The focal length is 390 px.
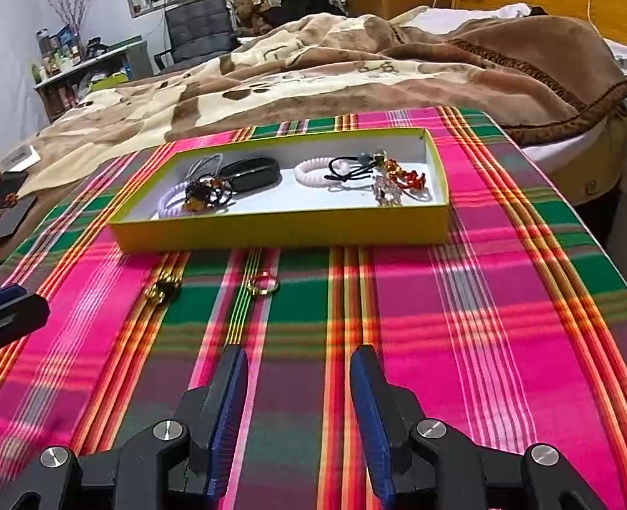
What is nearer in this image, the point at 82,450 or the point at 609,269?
the point at 82,450

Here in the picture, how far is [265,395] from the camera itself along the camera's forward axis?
19.0cm

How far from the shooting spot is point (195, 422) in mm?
81

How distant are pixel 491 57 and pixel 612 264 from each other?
0.843 m

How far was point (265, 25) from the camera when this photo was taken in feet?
7.040

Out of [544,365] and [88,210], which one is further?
[88,210]

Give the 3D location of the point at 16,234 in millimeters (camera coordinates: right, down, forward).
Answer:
(-549, -40, 557)

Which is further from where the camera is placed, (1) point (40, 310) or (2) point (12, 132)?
(2) point (12, 132)

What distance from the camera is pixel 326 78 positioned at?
0.950m

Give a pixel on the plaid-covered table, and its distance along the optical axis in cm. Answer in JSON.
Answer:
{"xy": [518, 341], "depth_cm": 19.0}

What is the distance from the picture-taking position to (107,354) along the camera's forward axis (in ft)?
0.740

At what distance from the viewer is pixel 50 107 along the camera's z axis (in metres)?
2.051

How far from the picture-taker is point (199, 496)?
63 millimetres

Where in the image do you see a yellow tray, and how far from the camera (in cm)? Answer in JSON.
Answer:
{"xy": [280, 232], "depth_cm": 28.0}

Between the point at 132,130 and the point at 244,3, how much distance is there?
1.880 metres

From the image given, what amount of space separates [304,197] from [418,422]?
0.912ft

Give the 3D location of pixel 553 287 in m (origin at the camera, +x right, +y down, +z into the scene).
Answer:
(0.156, 0.020, 0.214)

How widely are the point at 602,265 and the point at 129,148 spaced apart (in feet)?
2.761

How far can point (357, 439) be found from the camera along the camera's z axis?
164 millimetres

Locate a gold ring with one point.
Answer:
(263, 285)
